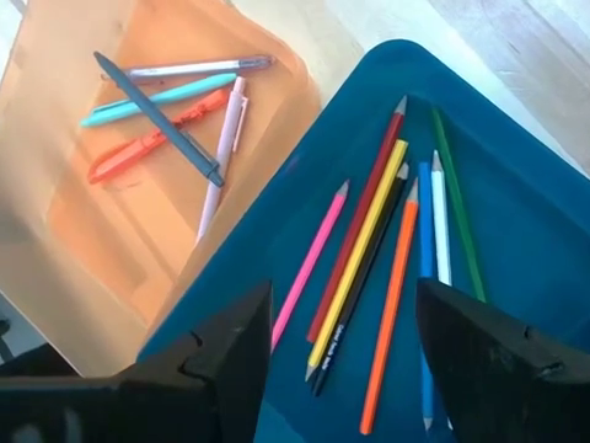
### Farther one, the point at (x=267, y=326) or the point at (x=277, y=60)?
point at (x=277, y=60)

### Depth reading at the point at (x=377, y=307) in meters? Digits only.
0.259

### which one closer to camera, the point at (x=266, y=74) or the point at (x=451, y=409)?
point at (x=451, y=409)

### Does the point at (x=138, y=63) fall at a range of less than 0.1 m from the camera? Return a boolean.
false

